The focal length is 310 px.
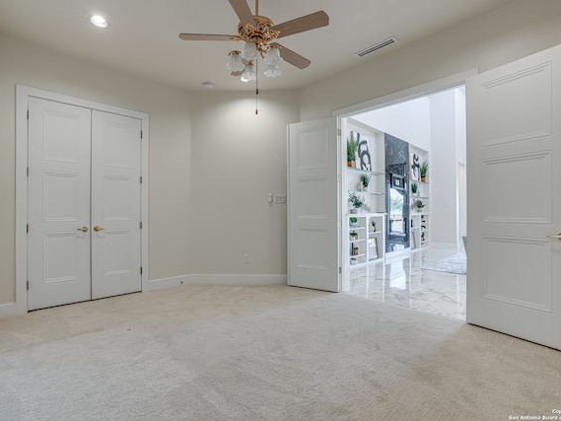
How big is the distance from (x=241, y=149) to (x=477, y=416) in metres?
4.12

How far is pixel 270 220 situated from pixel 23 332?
3118 millimetres

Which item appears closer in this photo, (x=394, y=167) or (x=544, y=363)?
(x=544, y=363)

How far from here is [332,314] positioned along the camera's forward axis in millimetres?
3290

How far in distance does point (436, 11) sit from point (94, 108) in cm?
401

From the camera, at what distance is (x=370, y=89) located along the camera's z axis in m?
3.87

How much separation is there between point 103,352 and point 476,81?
13.2 feet

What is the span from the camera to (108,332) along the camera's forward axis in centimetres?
277

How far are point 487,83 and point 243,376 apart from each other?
3.21 m

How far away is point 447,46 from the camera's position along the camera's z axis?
3175mm

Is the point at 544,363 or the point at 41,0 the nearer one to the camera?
the point at 544,363

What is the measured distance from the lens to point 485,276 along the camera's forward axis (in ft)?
9.34

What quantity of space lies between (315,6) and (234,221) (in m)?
3.03

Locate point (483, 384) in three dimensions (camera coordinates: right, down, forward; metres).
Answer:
(1.27, 1.09, 1.92)

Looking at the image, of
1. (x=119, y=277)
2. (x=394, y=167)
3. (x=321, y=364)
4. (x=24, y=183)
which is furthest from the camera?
(x=394, y=167)

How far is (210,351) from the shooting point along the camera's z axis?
7.83 ft

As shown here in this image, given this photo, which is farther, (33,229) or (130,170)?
(130,170)

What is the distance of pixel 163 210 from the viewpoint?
4.51 m

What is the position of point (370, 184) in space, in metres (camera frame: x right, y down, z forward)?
(2.04, -0.58, 6.95)

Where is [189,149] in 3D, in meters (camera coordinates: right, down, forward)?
(-1.43, -0.96, 4.79)

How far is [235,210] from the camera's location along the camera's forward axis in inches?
188

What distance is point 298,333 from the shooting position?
2744mm

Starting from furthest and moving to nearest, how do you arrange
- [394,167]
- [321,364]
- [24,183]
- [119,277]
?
[394,167] → [119,277] → [24,183] → [321,364]
